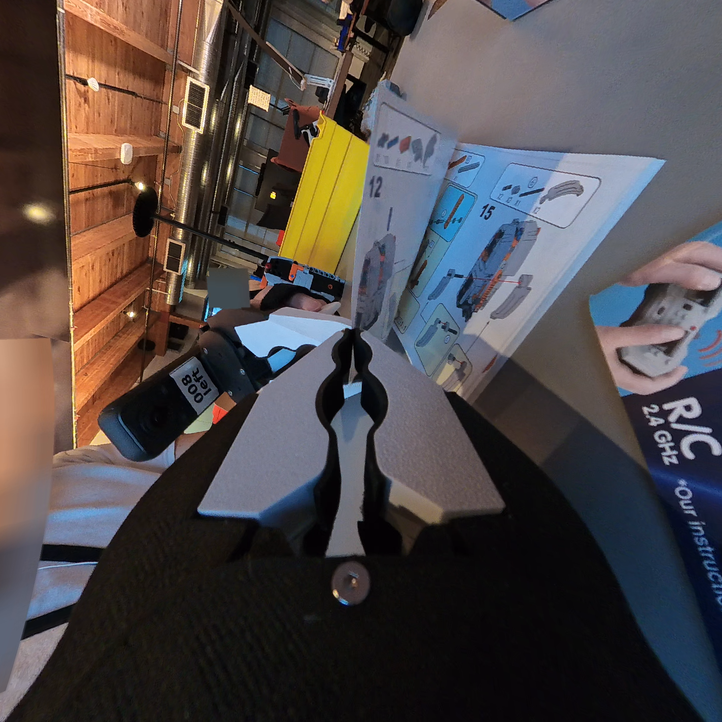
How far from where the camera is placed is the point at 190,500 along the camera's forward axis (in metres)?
0.07

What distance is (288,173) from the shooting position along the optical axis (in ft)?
13.58

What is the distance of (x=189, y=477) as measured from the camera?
0.234ft

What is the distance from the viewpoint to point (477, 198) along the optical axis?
0.19 meters

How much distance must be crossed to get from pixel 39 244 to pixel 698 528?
3.71 m

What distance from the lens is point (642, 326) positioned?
0.285 ft

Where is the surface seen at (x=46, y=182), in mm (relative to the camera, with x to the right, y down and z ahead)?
(-2276, -1298, 2275)

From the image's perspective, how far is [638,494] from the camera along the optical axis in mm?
82

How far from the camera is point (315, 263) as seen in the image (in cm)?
56.0

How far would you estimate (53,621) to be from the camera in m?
0.27

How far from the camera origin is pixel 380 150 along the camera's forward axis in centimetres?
14.9

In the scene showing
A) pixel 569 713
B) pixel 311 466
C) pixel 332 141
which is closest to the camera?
pixel 569 713

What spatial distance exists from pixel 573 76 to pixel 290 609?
220 millimetres

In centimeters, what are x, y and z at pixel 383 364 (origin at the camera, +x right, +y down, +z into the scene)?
(0.8, 0.1, 10.8)

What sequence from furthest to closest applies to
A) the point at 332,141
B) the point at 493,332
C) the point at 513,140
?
1. the point at 332,141
2. the point at 513,140
3. the point at 493,332

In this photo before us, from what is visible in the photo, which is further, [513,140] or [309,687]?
[513,140]

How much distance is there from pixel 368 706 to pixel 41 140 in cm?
339.4

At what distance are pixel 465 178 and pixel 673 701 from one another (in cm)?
23.1

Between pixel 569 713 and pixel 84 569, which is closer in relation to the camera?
pixel 569 713

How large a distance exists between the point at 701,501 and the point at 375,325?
138 millimetres

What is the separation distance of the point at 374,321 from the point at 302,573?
13.9 cm

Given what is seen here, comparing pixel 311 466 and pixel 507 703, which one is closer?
pixel 507 703

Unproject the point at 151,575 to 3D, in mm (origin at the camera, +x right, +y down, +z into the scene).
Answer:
(-36, 36, 55)
